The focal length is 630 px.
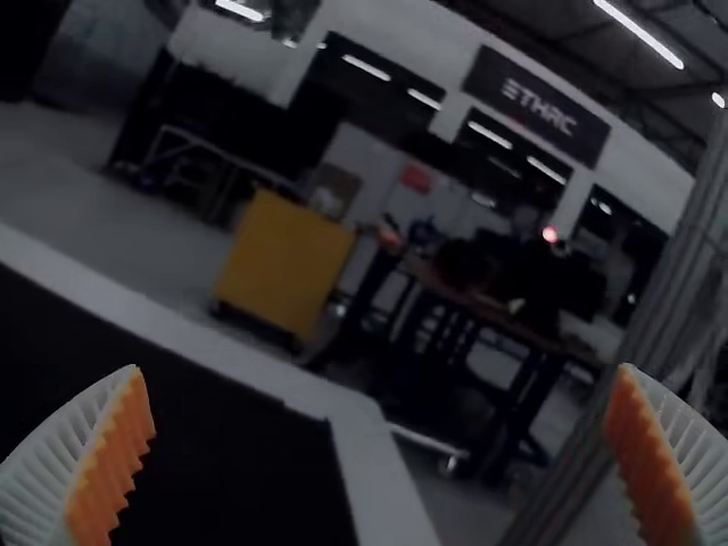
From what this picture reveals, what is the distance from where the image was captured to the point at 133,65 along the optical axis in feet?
19.98

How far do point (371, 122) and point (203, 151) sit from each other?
1.70 m

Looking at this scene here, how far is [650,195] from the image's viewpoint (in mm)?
5284

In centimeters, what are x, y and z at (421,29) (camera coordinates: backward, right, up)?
(-546.5, 46.1, 243.5)

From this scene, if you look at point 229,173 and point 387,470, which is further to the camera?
point 229,173

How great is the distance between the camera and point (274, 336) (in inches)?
151.72

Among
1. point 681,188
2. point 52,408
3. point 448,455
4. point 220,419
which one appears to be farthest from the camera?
point 681,188

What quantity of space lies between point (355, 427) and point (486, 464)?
268.1 centimetres

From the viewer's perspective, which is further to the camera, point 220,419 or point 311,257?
point 311,257

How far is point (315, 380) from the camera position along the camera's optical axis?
117.9 centimetres

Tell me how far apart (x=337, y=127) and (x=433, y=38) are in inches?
50.02

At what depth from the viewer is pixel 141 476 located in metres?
0.55

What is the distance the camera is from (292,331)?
12.232 feet

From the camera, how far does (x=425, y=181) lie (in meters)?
5.64

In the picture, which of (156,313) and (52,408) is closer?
(52,408)

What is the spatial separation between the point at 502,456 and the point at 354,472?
2873mm

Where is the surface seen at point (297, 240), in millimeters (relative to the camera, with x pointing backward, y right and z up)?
(-3644, -438, 269)

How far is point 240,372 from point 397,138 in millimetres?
4903

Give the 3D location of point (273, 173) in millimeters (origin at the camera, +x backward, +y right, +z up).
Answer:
(-5821, -938, 1073)

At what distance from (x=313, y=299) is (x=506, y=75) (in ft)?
10.13

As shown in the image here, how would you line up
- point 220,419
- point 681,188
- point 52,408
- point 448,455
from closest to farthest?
point 52,408
point 220,419
point 448,455
point 681,188

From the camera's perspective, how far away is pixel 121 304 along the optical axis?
1014 millimetres

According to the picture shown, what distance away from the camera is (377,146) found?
5.66m
